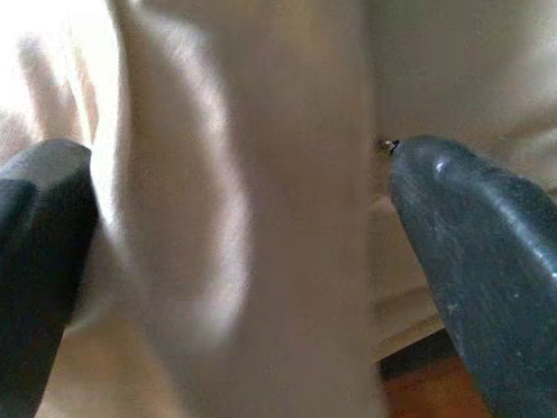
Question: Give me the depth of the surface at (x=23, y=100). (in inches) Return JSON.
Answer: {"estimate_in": 3.6}

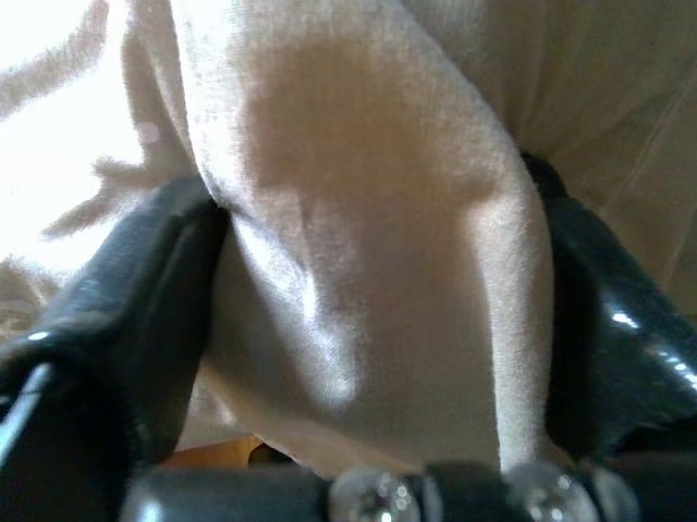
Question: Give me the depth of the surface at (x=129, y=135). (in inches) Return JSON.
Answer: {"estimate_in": 3.4}

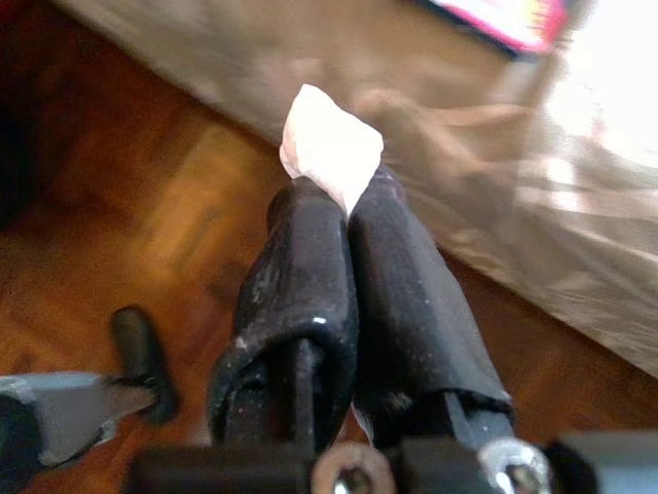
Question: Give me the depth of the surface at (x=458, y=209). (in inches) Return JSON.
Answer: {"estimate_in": 12.0}

